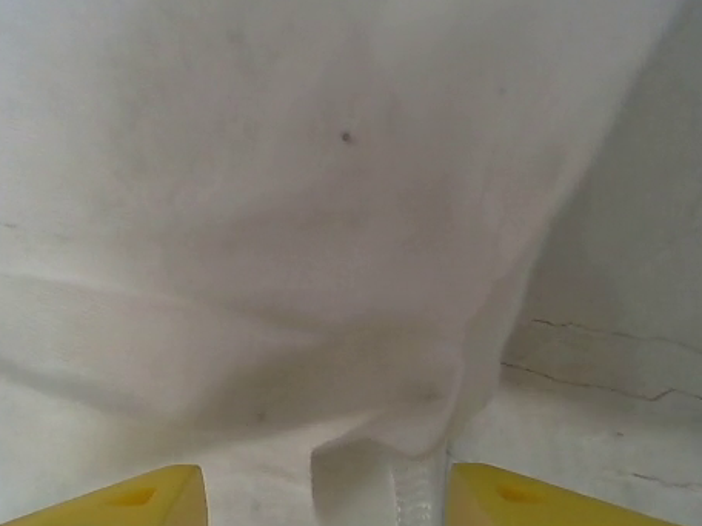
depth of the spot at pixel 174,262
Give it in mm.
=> 123 millimetres
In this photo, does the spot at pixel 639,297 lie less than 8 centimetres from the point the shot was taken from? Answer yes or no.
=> No
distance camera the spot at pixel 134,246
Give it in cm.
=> 12.5 centimetres
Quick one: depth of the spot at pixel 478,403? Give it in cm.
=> 11.5 centimetres
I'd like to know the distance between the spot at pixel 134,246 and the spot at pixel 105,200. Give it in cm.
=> 1.2 centimetres
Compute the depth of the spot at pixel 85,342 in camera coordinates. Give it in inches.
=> 5.2 inches
